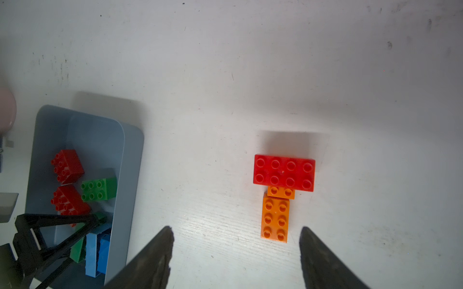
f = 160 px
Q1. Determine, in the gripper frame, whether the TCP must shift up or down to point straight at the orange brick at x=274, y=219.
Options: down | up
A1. down

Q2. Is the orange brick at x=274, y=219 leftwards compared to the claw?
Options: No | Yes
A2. No

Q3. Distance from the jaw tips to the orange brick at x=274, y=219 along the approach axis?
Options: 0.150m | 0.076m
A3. 0.076m

